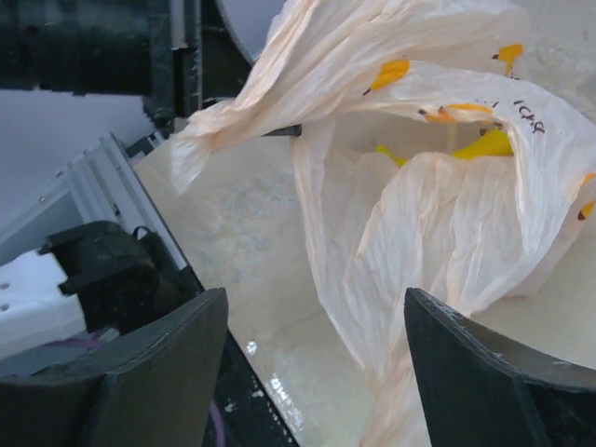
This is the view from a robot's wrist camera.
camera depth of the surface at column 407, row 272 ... 0.267 m
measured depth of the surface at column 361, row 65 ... 0.257 m
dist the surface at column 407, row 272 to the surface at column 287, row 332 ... 0.185 m
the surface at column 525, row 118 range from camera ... 0.229 m
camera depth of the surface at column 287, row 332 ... 0.412 m
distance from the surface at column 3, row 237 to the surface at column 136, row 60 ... 0.506 m
